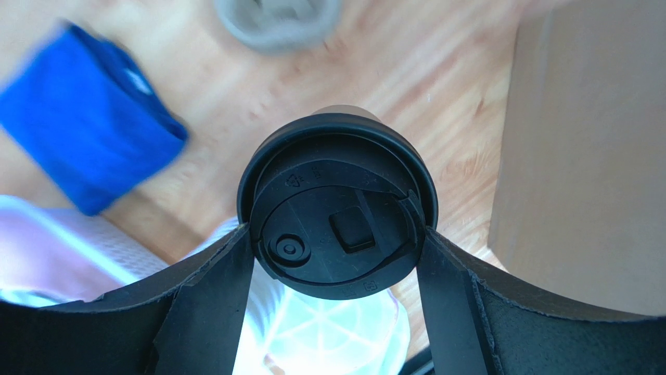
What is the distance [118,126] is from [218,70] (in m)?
0.124

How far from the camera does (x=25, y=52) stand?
37.8 cm

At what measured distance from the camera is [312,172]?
0.396 ft

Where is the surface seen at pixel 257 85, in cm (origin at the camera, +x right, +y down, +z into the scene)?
(-9.1, -12.0, 38.2)

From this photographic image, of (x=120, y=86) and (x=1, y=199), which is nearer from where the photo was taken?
(x=1, y=199)

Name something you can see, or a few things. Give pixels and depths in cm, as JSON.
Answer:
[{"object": "takeout coffee", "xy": [336, 227], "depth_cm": 13.0}]

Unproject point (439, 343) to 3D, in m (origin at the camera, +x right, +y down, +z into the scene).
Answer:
(0.034, 0.051, 0.112)

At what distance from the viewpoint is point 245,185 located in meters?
0.139

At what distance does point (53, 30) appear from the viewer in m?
0.372

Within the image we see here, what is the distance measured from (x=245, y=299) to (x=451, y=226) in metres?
0.337

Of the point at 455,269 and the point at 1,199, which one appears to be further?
the point at 1,199

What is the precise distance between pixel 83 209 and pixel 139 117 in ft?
0.430

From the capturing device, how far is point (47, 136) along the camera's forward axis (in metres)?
0.371

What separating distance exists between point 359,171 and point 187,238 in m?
0.373

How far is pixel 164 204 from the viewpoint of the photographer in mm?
417

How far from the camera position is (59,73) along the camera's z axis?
354 millimetres

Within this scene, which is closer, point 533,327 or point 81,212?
point 533,327

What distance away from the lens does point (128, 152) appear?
0.373 meters
